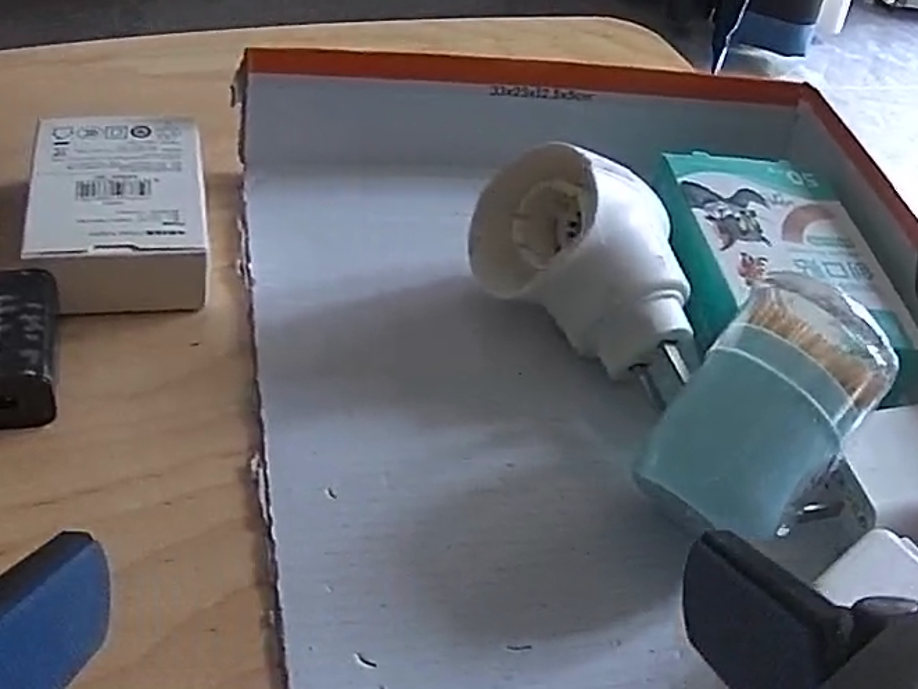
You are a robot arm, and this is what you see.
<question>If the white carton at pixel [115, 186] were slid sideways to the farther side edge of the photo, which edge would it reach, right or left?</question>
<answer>Right.</answer>
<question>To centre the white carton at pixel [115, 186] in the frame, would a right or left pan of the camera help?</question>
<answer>Left.</answer>
